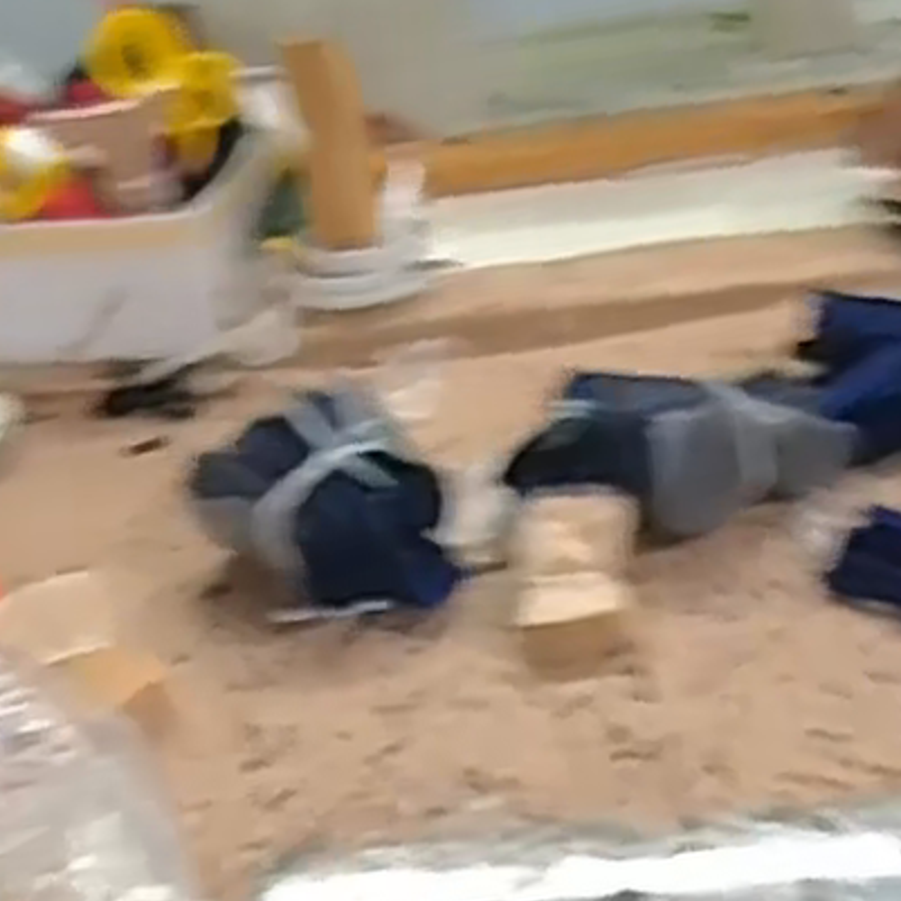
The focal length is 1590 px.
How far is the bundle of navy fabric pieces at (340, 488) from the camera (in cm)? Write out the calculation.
Edges: (187, 493), (444, 493)
Real size: about 12.6 cm
Size in pixels = 444 - 187 = 257 px
Distance from the camera = focal length * real size / size in pixels = 1590 * 12.6 / 257 = 78.0 cm
